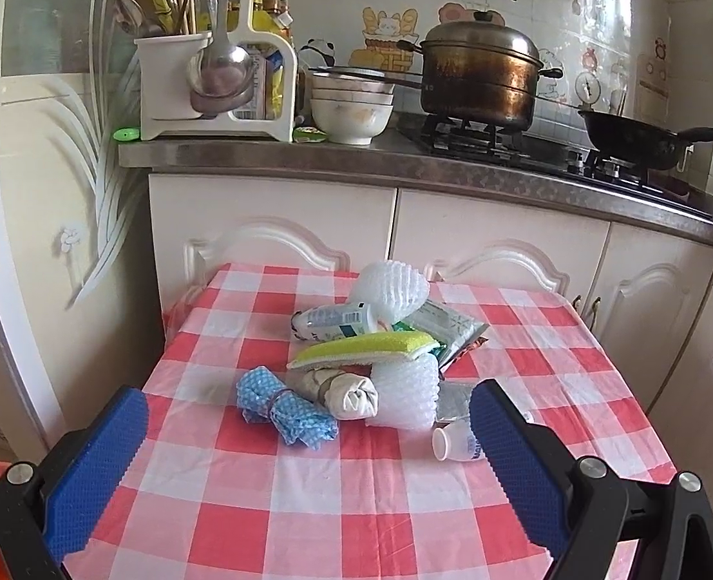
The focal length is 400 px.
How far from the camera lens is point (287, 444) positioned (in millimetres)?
329

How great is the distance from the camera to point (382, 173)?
1.819 ft

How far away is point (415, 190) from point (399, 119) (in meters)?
0.524

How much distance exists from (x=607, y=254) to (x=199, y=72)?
0.748 metres

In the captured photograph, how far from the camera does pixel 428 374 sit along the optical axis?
340 millimetres

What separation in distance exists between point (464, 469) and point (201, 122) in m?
0.562

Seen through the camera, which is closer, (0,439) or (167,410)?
(167,410)

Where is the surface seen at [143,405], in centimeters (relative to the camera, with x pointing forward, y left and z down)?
(10.3, 6.3, 3.5)

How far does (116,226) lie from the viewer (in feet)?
1.997

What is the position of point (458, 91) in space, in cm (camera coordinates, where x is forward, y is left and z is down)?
(68.8, -20.7, -38.3)

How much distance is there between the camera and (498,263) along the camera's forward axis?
652 millimetres

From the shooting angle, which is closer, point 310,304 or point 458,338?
point 458,338

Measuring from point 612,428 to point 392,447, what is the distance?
10.59 inches

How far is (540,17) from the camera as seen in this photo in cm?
87.0

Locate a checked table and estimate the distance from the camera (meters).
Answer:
[311, 559], 0.240 meters

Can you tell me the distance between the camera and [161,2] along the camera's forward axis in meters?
0.343

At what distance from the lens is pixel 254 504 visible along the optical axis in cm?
27.5

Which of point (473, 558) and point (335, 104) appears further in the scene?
point (335, 104)
